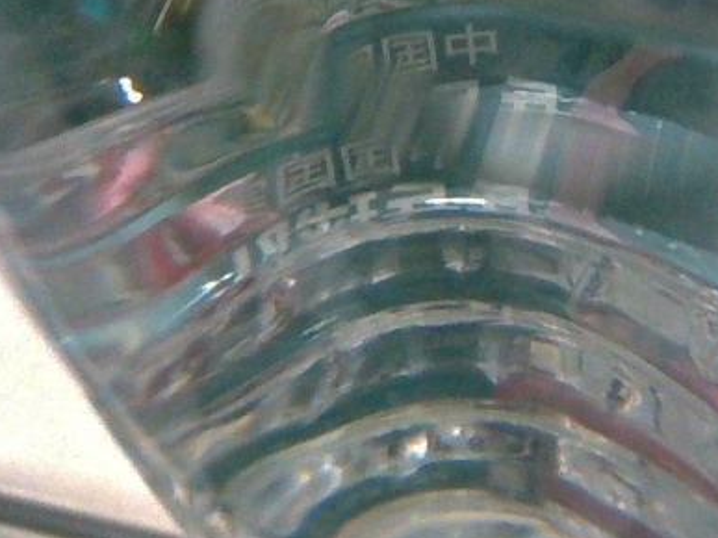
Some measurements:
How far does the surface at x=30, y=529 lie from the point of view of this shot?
214 millimeters.

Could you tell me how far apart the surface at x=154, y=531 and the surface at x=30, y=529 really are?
37 millimeters.

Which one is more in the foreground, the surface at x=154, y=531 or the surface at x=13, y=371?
The surface at x=154, y=531.

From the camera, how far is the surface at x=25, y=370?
246 millimeters.

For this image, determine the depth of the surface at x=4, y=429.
232 millimeters.

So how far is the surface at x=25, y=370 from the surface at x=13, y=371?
4 millimeters.

